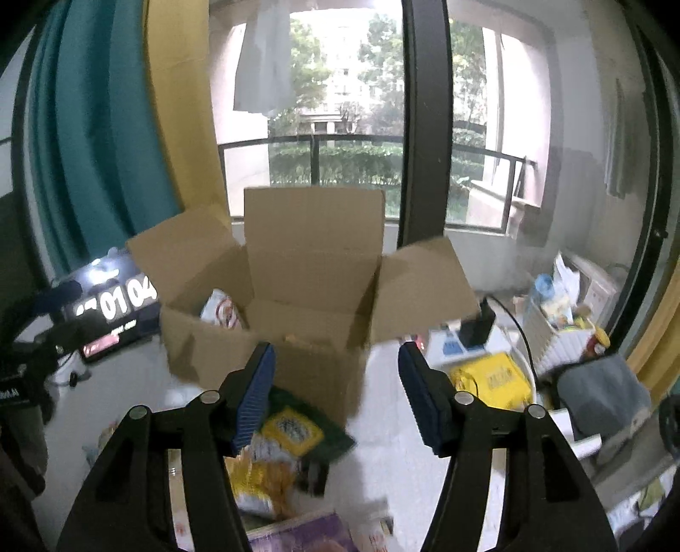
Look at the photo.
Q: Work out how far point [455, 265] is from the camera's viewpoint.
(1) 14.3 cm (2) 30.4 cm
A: (2) 30.4 cm
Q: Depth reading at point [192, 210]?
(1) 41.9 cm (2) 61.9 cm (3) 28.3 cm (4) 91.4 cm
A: (1) 41.9 cm
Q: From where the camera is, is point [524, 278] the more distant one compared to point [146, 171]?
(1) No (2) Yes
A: (2) Yes
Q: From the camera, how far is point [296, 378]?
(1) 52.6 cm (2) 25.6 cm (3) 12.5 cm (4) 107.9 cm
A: (2) 25.6 cm
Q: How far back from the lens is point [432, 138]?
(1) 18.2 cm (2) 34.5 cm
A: (2) 34.5 cm
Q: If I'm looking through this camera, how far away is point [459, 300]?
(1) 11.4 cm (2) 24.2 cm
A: (2) 24.2 cm
